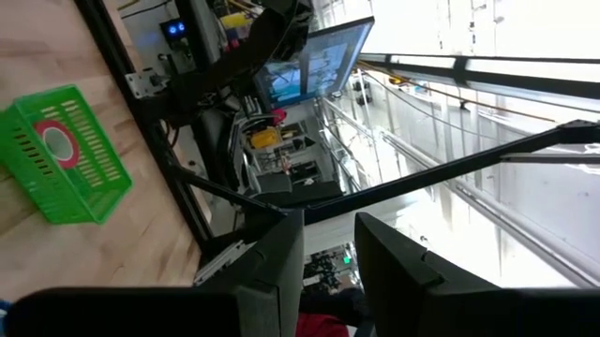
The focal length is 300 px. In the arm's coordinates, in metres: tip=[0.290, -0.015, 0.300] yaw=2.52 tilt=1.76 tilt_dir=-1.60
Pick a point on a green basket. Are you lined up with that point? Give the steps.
Green basket: at (78, 204)
Going straight down, the gripper lands: left of the image
Error right in the image: about -0.141 m, after correcting for the viewing angle (in raw pixels, the point is right of the landing spot)
Error up in the image: about 0.251 m
Image right, in the arm's axes = (cos(yaw), sin(yaw)) = (cos(2.52), sin(2.52)) = (-0.813, 0.582)
Image up, in the arm's axes = (-sin(yaw), cos(yaw)) = (-0.582, -0.813)
Move = error right * image right + error up * image up = -0.141 * (-0.813, 0.582) + 0.251 * (-0.582, -0.813) = (-0.031, -0.286) m
Target = tip + move = (0.290, -0.015) + (-0.031, -0.286) = (0.259, -0.301) m
Length of the move = sqrt((-0.031)^2 + (-0.286)^2) = 0.288 m
Lined up (within 0.02 m)? 0.288 >= 0.02, so no
